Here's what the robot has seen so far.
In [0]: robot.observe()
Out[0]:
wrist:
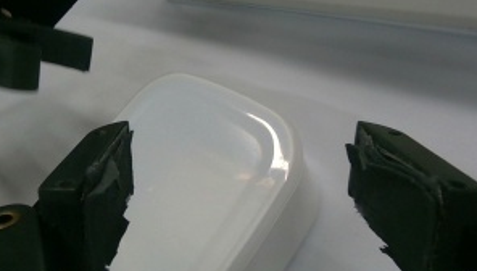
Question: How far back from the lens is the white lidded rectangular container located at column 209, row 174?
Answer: 23.3 cm

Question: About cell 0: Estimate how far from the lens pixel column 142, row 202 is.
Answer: 24.3 cm

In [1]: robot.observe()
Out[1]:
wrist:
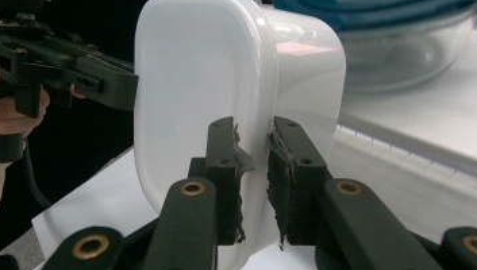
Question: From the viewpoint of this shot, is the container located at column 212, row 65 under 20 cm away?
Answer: Yep

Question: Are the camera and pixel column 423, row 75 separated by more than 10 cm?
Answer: Yep

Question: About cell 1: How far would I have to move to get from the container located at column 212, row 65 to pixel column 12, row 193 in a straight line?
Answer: 131.2 cm

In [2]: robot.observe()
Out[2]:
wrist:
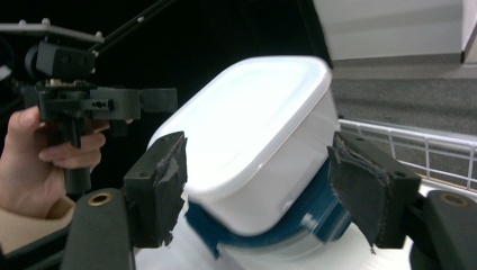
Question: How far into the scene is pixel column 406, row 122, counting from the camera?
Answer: 133.7 cm

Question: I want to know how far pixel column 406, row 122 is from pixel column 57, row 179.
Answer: 155.6 cm

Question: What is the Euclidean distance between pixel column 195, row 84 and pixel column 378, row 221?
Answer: 123.3 cm

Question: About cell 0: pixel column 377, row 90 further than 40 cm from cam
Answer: Nope

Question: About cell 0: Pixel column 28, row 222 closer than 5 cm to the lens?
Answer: Nope

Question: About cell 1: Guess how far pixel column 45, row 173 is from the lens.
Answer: 111.7 cm

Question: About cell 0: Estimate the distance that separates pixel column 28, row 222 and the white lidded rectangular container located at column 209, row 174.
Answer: 17.1 cm

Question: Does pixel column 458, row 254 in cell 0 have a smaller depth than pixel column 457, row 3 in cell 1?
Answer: Yep

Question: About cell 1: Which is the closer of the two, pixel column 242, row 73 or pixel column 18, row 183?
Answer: Pixel column 242, row 73

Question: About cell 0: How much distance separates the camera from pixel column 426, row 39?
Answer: 21.9 cm

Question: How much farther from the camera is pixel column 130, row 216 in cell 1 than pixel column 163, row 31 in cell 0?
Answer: 11.7 cm

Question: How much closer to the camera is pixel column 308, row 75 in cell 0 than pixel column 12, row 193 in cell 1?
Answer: 85.2 cm

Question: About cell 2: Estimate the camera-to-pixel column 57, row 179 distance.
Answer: 29.1 cm

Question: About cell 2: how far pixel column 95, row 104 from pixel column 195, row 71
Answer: 106.7 cm

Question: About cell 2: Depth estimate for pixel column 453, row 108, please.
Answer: 125.4 cm

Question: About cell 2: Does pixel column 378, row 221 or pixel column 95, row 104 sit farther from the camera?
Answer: Pixel column 95, row 104

